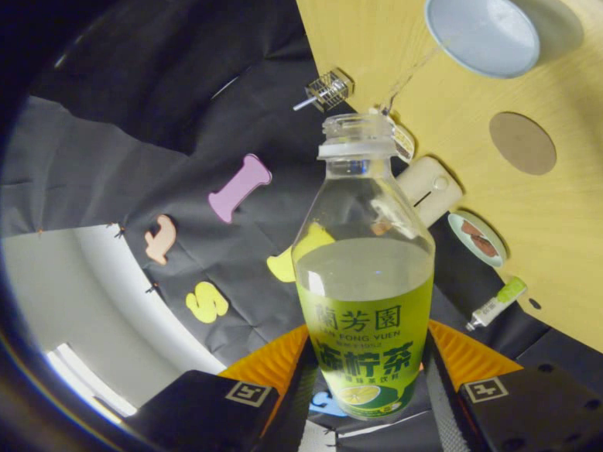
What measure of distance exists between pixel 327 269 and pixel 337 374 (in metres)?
0.064

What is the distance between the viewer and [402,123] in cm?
54.9

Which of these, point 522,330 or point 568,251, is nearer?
point 568,251

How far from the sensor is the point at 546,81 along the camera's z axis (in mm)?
98

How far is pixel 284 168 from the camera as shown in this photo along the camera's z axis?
2.878 feet

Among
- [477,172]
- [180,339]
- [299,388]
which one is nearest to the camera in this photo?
[299,388]

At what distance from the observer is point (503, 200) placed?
1.253 feet

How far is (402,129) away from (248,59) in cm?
75.1

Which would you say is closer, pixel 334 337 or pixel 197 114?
pixel 334 337

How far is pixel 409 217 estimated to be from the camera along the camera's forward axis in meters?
0.087

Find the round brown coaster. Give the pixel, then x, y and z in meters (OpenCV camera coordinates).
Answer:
[523,143], at (0.271, -0.124, 0.204)

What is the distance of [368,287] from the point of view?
7.9 centimetres

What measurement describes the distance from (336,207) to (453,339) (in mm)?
90

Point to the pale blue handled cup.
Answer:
(484, 31)

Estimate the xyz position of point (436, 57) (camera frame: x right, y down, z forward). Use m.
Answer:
(0.155, -0.260, 0.218)

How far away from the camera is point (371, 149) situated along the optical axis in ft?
0.282

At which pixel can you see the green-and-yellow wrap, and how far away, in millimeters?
(369, 350), 84 millimeters

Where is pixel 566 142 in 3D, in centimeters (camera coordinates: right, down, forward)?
(26.2, -10.4, 12.8)

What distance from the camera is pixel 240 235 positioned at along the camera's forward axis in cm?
97.4

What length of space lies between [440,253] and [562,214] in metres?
0.510
